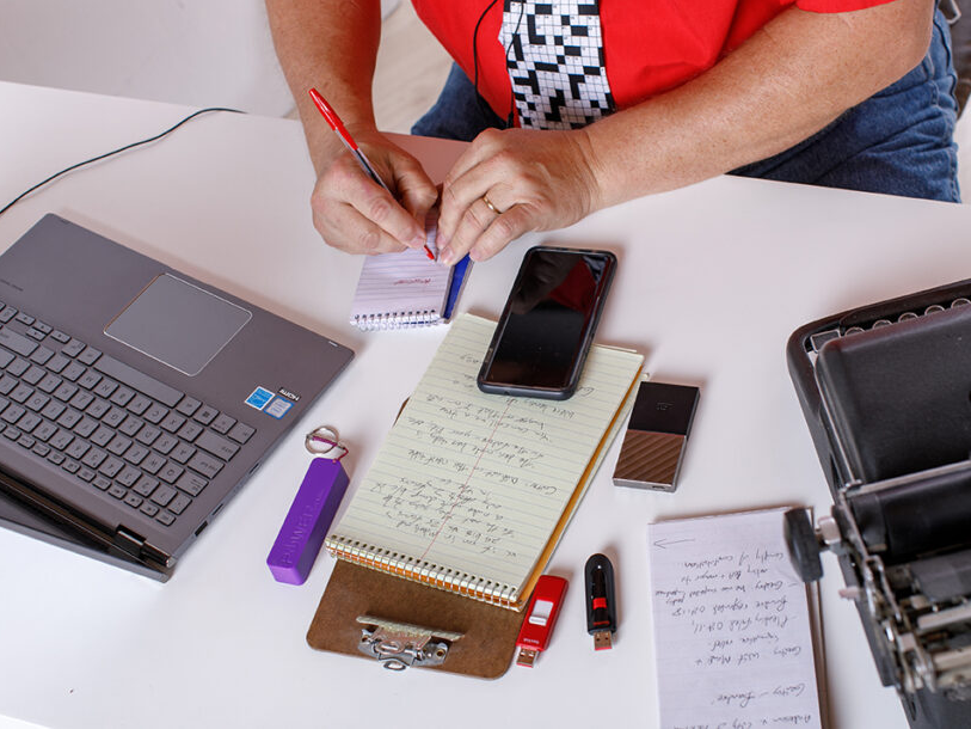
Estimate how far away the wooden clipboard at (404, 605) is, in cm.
88.4
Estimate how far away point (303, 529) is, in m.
0.94
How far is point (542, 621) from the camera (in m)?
0.86
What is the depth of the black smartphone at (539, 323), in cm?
104.5
